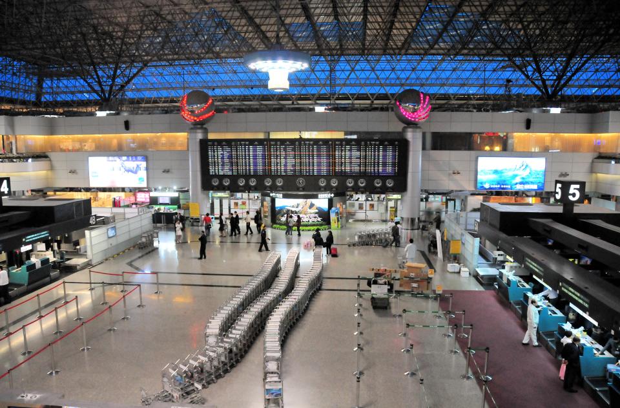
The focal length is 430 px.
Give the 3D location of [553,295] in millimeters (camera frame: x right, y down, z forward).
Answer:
(6404, 2409, 11266)

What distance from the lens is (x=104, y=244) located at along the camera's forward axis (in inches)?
701

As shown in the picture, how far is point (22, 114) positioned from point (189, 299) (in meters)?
25.2

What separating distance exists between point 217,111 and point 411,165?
44.3 feet

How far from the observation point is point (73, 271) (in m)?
16.4

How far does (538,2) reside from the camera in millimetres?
20062

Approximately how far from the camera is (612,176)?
24.6 metres

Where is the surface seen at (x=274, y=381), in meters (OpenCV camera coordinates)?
(-0.62, 3.05, 7.36)

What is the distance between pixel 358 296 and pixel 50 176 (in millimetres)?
25226

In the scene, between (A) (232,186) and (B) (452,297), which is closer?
(B) (452,297)

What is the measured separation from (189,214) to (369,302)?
15859 mm

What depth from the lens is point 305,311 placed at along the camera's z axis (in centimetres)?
1219

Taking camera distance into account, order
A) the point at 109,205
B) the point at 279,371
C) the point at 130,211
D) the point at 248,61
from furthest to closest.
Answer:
1. the point at 109,205
2. the point at 130,211
3. the point at 248,61
4. the point at 279,371

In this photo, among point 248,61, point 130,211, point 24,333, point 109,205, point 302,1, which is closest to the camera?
point 24,333

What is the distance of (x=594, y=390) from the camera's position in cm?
784

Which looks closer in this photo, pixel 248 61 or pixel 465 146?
pixel 248 61

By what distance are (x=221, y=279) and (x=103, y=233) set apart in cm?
620

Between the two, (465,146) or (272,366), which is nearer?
(272,366)

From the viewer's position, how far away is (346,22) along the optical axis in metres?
24.7

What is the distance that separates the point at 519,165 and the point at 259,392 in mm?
22652

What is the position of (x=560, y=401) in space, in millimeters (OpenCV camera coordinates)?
(4598, 3622, 7859)

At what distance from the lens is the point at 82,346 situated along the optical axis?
9.98m

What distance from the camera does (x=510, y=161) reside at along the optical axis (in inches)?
997
